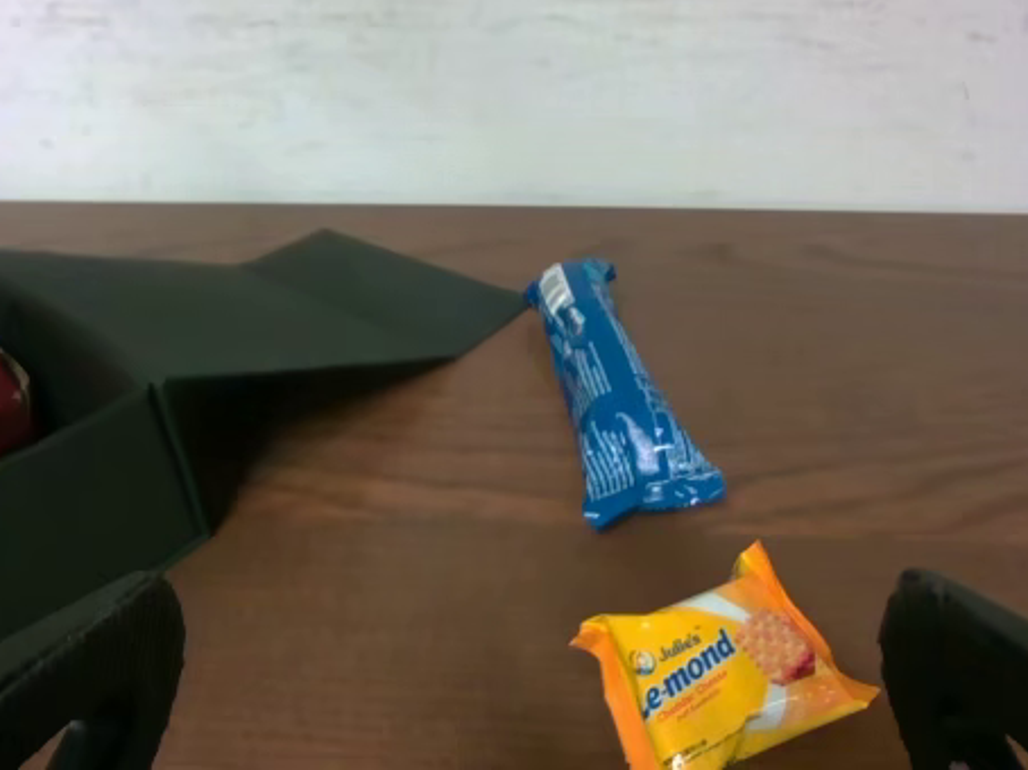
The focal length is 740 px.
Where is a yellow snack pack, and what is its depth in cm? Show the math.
Position in the image: (725, 680)
Edge pixels: (614, 715), (811, 625)
Apparent size = sqrt((811 - 614)^2 + (715 - 625)^2) = 217 px
Physical size ≈ 7.4 cm
Depth = focal length * physical size / apparent size = 740 * 7.4 / 217 = 25.2 cm
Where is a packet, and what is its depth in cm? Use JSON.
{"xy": [646, 467], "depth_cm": 30.0}
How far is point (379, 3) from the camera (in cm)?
54.2
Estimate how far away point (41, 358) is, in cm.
33.3
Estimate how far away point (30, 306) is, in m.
0.322
